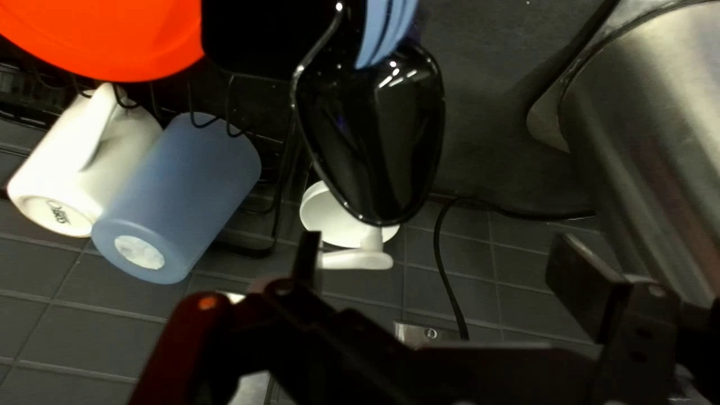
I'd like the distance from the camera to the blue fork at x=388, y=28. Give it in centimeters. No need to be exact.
13 cm
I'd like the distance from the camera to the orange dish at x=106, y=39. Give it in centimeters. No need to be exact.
25 cm
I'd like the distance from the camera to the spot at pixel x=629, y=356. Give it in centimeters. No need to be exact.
8 cm
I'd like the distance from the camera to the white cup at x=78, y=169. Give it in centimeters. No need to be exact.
29 cm
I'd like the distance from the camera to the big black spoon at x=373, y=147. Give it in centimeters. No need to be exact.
14 cm
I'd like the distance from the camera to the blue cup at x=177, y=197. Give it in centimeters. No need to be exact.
30 cm
